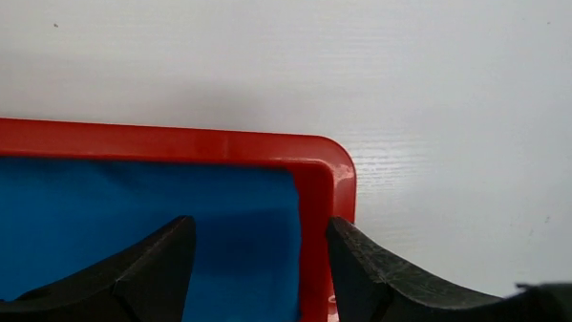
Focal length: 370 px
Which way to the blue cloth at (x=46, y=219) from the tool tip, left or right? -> Pretty sure it's left.
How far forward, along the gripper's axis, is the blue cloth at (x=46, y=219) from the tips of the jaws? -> 1.0 cm in the pointing direction.
